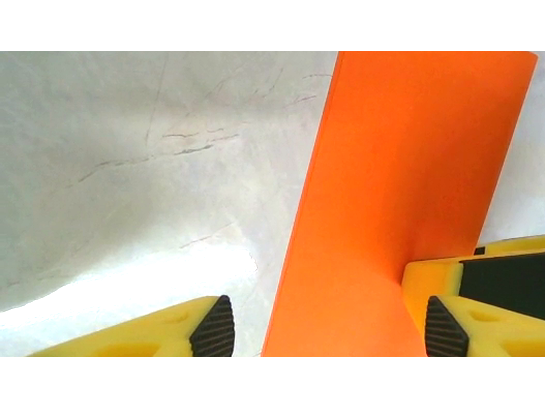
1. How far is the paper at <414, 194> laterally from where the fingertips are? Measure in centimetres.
right by 3.7 centimetres
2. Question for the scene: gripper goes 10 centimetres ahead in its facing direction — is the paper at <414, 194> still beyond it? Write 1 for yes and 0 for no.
0
